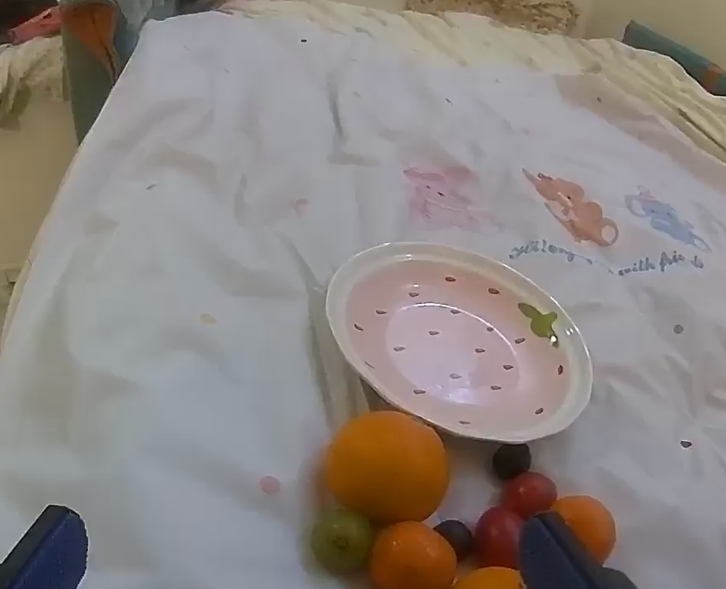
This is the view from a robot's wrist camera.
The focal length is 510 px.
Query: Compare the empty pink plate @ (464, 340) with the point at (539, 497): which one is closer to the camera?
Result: The point at (539, 497).
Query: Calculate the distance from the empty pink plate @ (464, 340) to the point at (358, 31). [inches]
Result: 32.5 in.
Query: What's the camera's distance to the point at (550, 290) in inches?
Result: 17.0 in.
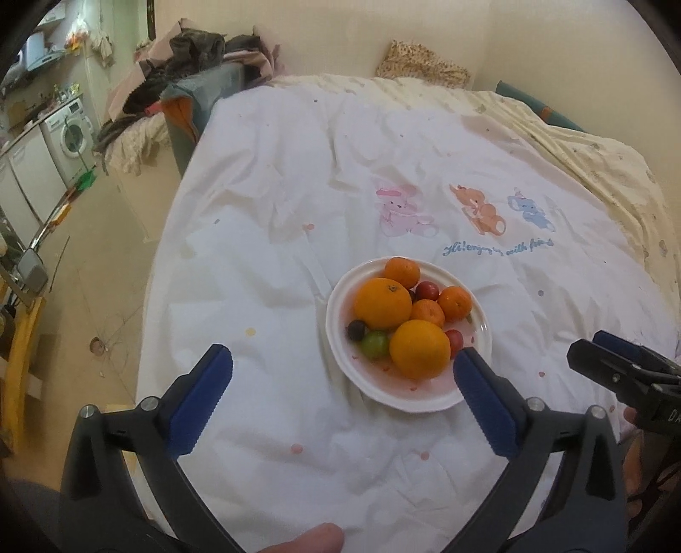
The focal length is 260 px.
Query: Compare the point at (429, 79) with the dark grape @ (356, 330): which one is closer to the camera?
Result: The dark grape @ (356, 330).
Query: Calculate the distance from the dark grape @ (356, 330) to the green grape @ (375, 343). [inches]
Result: 1.0 in.
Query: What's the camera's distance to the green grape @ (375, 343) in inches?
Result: 10.2 in.
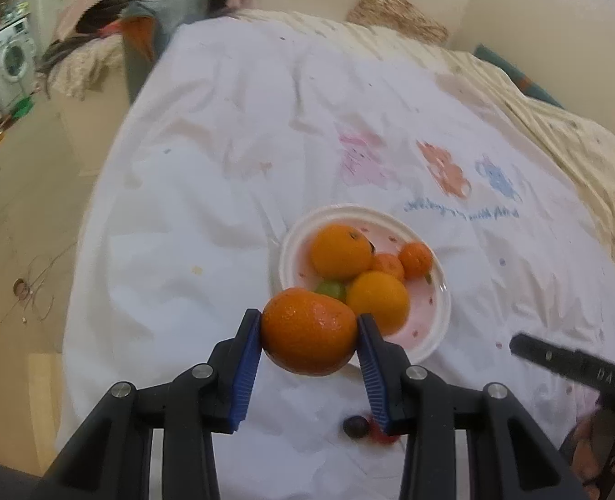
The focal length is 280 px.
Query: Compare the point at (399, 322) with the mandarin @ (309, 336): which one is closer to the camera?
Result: The mandarin @ (309, 336).
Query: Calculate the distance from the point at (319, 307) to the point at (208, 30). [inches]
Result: 24.8 in.
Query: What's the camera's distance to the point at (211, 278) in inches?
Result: 9.8 in.
